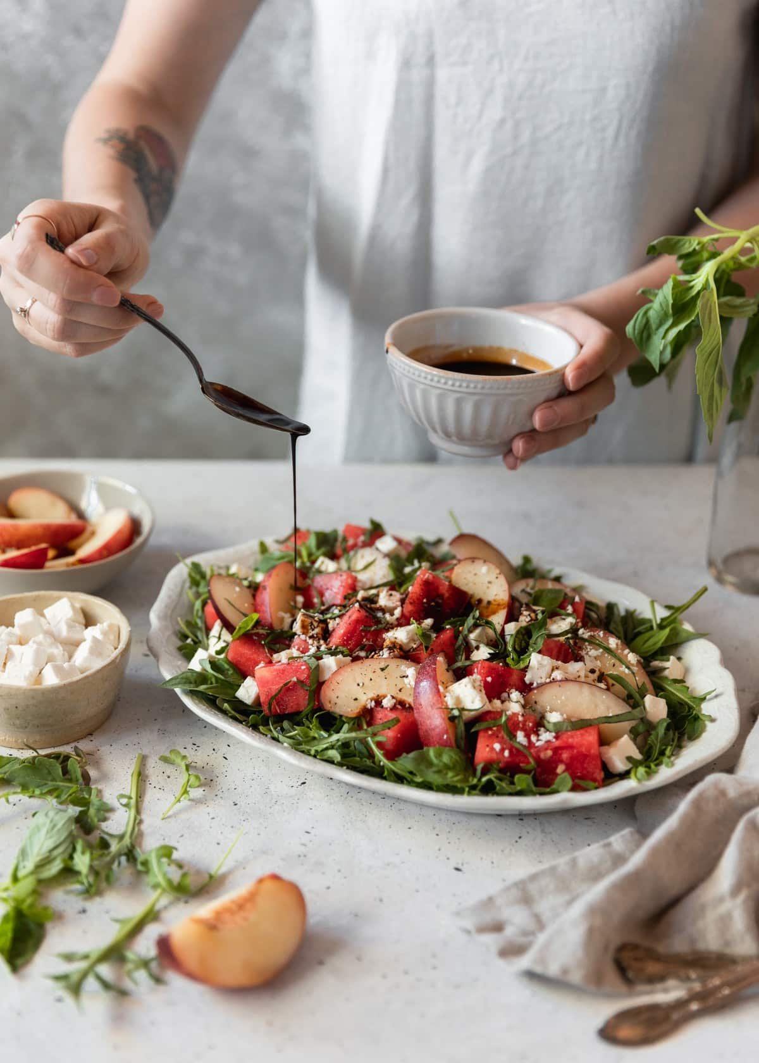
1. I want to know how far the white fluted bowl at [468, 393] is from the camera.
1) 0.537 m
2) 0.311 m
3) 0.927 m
3)
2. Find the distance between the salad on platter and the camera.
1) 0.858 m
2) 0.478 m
1)
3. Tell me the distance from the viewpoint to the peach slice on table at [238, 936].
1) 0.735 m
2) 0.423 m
1)
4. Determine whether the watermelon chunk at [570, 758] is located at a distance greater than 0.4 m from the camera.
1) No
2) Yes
2)
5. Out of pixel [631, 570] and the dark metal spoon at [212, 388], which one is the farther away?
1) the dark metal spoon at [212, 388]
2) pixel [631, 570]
2)
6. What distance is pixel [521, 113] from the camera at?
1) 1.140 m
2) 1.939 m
1)
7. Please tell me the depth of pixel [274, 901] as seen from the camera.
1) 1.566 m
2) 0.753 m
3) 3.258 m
2)
